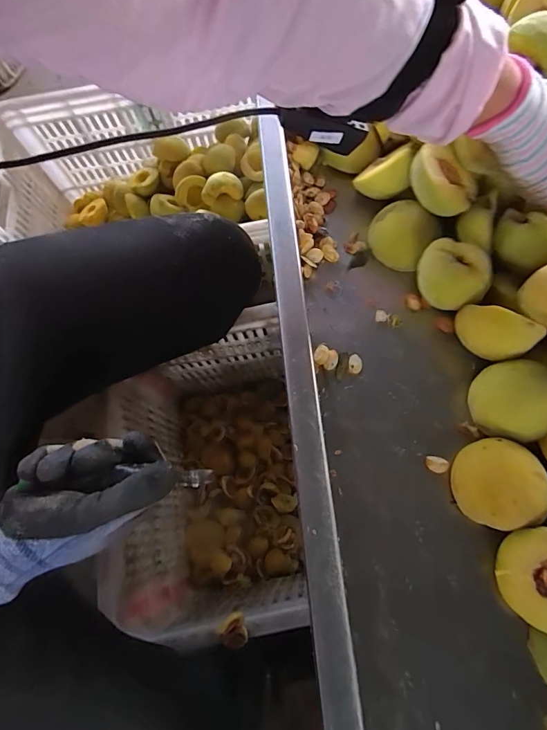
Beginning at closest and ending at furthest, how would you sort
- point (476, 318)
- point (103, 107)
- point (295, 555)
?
point (476, 318) → point (295, 555) → point (103, 107)

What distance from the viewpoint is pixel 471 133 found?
0.902 ft

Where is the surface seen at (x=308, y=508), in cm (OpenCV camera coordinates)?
(2.3, 9.3, 26.2)

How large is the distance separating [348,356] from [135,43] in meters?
0.25

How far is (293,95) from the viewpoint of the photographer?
24.9 cm

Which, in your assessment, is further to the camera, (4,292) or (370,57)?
(4,292)

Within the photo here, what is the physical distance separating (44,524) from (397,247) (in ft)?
1.14

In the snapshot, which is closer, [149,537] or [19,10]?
[19,10]

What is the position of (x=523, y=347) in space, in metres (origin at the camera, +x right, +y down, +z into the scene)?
(0.191, -0.014, 0.294)

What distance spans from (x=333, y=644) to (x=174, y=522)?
17.42 inches

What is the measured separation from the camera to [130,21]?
17.1cm

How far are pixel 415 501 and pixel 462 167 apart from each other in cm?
27.7

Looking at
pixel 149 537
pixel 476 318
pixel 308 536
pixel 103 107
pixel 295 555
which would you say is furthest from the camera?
pixel 103 107

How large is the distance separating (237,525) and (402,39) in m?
0.63

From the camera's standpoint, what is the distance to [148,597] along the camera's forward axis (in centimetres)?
48.9

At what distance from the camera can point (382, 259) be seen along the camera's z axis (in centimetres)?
37.1

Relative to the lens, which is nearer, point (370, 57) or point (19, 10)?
point (19, 10)

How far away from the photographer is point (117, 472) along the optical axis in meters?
0.30

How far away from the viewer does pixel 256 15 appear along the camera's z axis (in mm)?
194

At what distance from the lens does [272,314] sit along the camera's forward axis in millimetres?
509

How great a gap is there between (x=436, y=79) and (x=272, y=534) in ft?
1.97

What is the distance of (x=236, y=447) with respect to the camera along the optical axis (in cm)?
68.1

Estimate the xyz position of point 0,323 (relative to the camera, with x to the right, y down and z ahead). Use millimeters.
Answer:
(-246, -38, 367)
